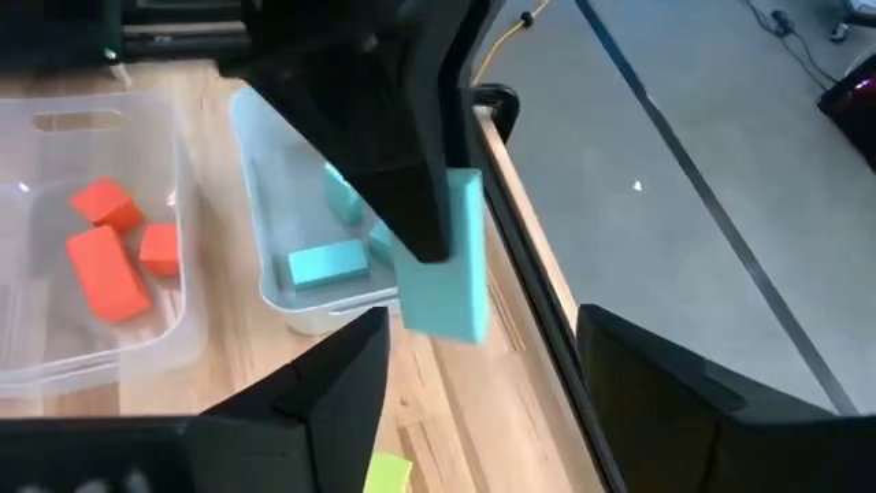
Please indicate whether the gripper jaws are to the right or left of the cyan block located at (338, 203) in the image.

Right.

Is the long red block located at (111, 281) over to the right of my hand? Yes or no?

No.

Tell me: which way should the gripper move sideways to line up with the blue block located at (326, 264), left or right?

Left.

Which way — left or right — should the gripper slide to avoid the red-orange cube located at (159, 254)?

Right.

